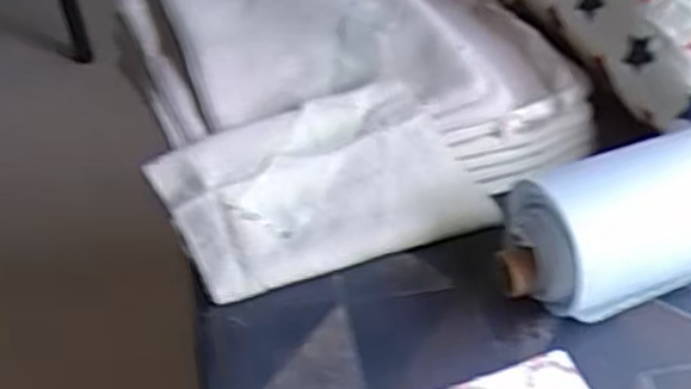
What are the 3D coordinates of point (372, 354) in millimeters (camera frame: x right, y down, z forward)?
(25, 144, 780)

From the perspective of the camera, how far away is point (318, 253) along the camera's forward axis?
85.1 centimetres

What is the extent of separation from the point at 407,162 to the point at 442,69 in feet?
0.401

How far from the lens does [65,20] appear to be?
2321 millimetres

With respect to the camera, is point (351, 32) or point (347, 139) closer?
point (347, 139)

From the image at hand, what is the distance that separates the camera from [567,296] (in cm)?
78.6

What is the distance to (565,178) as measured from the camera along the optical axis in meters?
0.831

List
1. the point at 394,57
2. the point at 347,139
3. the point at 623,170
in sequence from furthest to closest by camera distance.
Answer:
the point at 394,57 → the point at 347,139 → the point at 623,170

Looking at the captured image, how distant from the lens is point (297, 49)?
41.79 inches

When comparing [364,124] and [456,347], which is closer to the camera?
[456,347]

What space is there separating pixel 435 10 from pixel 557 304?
0.450 m

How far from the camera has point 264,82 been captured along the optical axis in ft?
3.227

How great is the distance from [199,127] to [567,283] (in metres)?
0.417

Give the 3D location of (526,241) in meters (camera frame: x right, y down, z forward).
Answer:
(0.166, 0.043, 0.795)

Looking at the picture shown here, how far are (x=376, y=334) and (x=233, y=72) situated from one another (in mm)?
373

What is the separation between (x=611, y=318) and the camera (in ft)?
2.585

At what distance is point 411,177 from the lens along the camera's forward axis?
91.9cm

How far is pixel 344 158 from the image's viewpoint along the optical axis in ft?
3.003

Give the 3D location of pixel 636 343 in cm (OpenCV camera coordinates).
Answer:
(26.3, 13.4, 77.9)

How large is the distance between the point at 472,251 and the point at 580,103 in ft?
0.788

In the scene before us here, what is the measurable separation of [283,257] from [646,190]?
1.173 ft

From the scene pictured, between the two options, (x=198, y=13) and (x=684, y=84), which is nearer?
(x=684, y=84)

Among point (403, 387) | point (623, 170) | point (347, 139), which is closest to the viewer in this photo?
point (403, 387)
